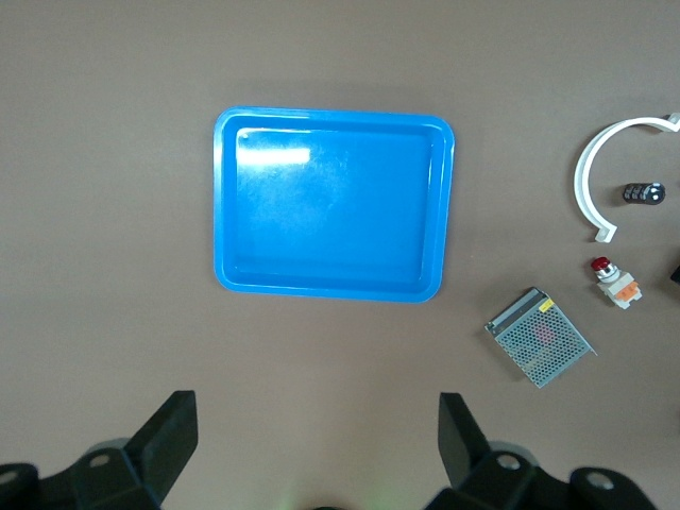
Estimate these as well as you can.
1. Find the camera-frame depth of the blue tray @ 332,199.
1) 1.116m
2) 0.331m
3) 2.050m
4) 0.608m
4
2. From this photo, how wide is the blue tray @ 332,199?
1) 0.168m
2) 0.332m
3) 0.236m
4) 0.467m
2
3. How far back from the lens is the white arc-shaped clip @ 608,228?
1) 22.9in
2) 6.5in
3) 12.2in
1
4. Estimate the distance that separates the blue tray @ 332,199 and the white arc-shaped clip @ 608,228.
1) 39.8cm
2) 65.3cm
1
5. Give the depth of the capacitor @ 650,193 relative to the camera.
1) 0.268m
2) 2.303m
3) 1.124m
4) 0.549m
4
